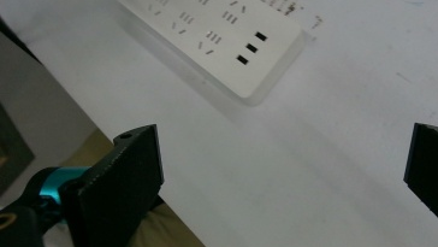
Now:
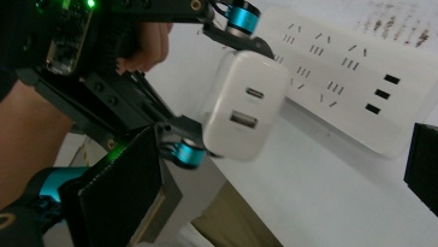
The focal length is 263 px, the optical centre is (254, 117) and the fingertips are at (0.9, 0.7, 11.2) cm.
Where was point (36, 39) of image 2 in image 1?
out of view
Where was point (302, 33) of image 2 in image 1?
out of view
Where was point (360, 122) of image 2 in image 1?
[231, 71]
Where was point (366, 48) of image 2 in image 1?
[245, 6]
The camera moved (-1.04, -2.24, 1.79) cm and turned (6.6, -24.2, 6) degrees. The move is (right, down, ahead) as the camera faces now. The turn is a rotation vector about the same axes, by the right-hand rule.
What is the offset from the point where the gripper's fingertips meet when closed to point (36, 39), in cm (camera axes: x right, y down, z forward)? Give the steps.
In image 1: out of view, so can't triangulate
Estimated depth ≈ 12.4 cm
Right of the camera = (x - centre x) × depth / focal length = (36 - 254) × 12.4 / 263 = -10.3 cm
Down from the camera = (y - centre y) × depth / focal length = (39 - 117) × 12.4 / 263 = -3.7 cm
From the fingertips = (right, down, depth) - fingertips = (-10.3, -3.7, 12.4) - (0.9, 0.7, 11.2) = (-11.2, -4.4, 1.2) cm
If I closed now, would that point be between the fingertips? no
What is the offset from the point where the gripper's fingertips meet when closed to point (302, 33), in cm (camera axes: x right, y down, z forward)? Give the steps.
In image 1: out of view, so can't triangulate
Estimated depth ≈ 28.3 cm
Right of the camera = (x - centre x) × depth / focal length = (302 - 254) × 28.3 / 263 = 5.2 cm
Down from the camera = (y - centre y) × depth / focal length = (33 - 117) × 28.3 / 263 = -9.0 cm
From the fingertips = (right, down, depth) - fingertips = (5.2, -9.0, 28.3) - (0.9, 0.7, 11.2) = (4.3, -9.7, 17.1) cm
If I closed now, would that point be between the fingertips? no
